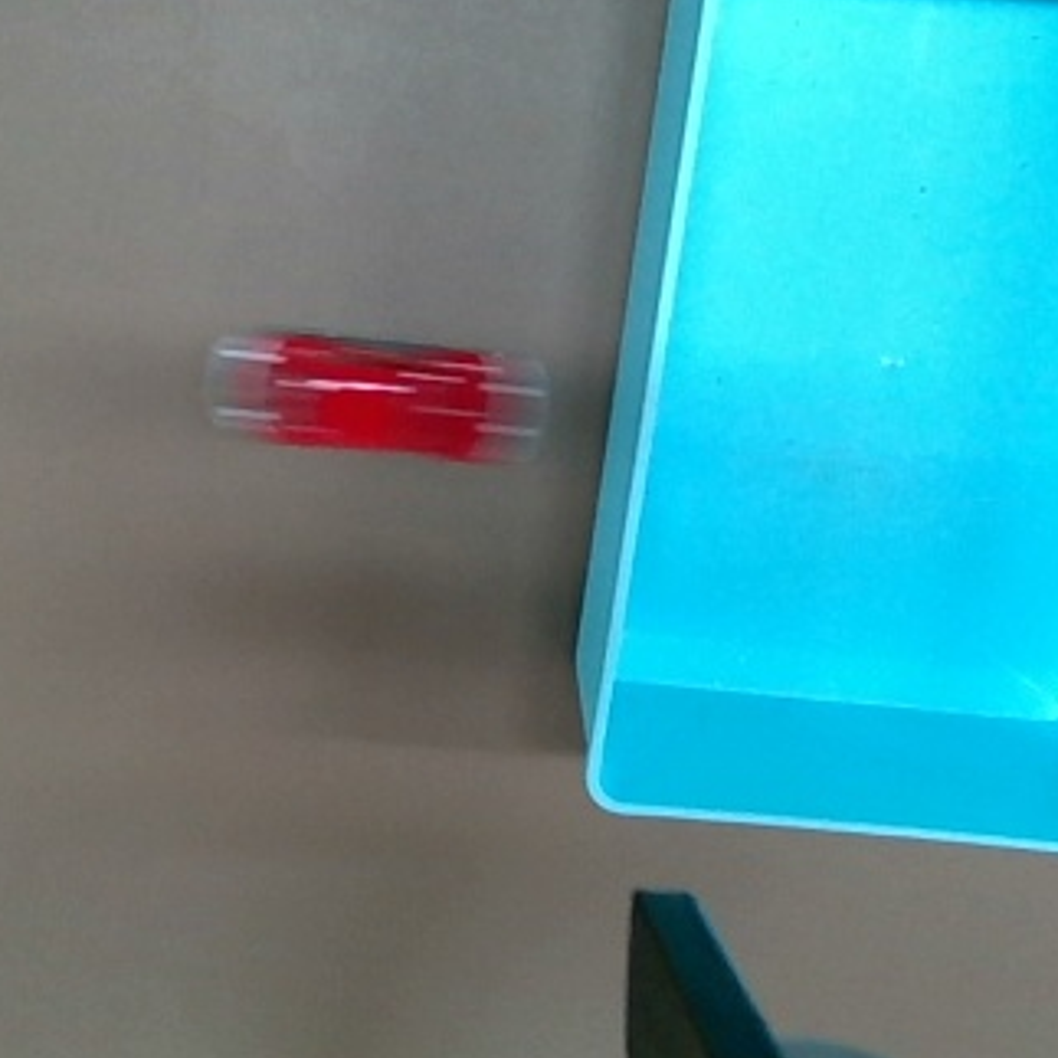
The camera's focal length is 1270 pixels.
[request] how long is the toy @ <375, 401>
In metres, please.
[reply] about 0.137 m
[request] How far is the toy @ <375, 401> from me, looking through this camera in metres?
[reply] about 0.489 m
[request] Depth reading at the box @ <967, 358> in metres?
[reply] about 0.522 m
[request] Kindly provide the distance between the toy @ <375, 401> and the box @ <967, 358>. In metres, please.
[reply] about 0.249 m
